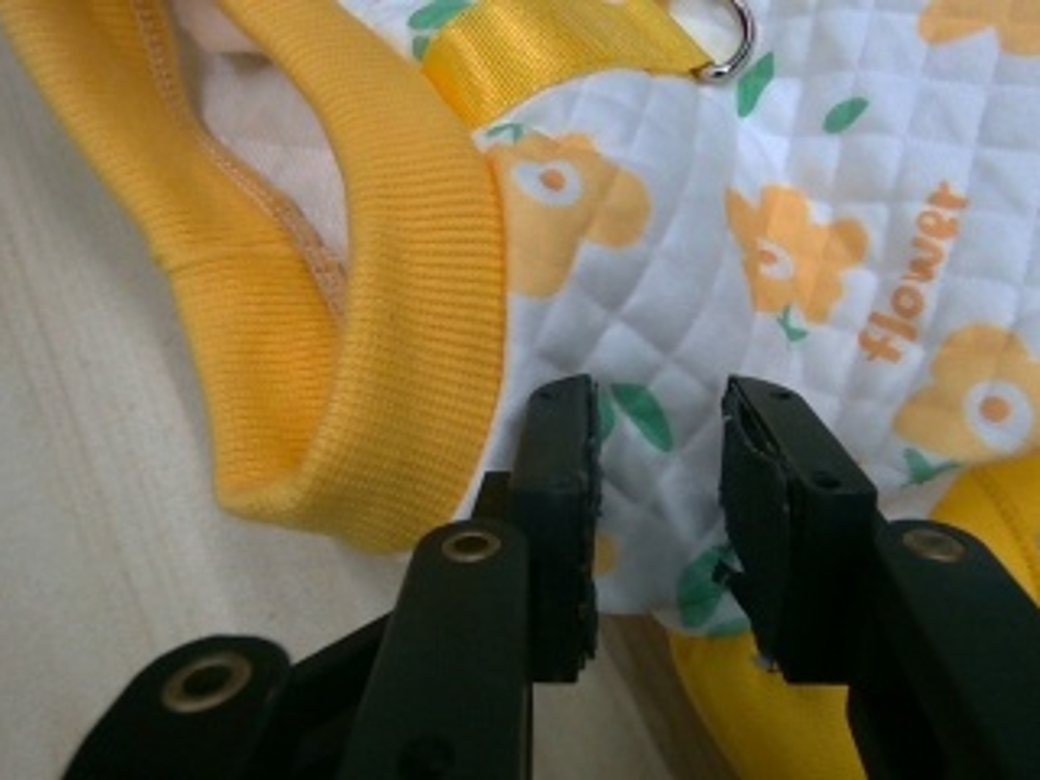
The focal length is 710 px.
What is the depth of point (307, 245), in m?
0.102
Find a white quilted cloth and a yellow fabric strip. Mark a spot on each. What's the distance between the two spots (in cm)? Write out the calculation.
White quilted cloth: at (944, 229), depth ≈ 12.7 cm
Yellow fabric strip: at (515, 47), depth ≈ 11.7 cm
Gap across the image ≈ 8.1 cm
Depth gap = 12.7 − 11.7 = 1.0 cm
Total distance = √(gap across the image² + depth gap²) = √(8.1² + 1.0²) = 8.2 cm
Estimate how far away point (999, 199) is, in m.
0.129
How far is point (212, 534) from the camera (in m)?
0.115
